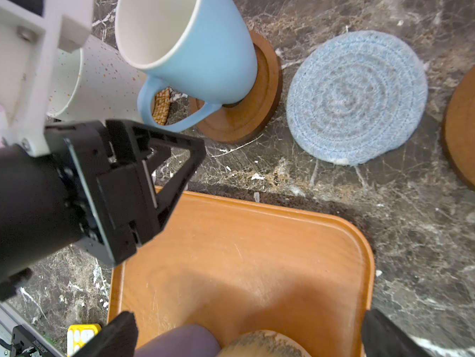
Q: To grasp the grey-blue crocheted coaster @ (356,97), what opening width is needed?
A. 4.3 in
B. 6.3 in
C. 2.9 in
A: A. 4.3 in
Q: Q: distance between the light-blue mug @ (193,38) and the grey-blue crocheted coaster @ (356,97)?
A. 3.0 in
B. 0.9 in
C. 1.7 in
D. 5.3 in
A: D. 5.3 in
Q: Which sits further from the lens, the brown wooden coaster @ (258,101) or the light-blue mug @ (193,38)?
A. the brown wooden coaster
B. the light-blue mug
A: A. the brown wooden coaster
